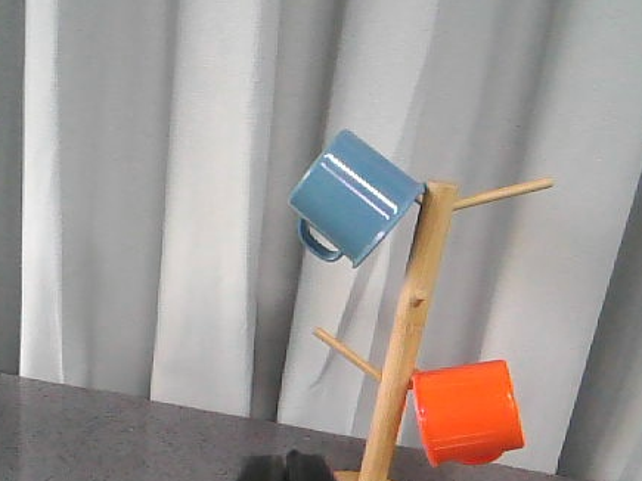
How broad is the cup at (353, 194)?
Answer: That'd be about 2.6 inches.
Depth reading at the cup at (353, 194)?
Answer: The camera is 18.6 inches from the cup at (353, 194).
